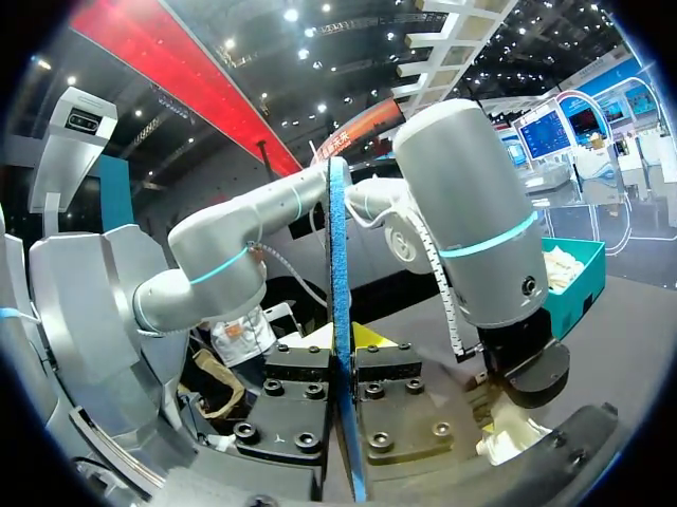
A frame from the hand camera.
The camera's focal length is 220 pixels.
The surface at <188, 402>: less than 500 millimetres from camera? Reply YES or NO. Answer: NO
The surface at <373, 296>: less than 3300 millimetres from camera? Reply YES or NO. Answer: YES
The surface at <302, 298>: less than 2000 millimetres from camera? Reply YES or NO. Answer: NO
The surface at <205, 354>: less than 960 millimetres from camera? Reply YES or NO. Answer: NO
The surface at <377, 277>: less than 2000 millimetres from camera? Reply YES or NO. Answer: NO
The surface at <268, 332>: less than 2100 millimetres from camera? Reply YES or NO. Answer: YES
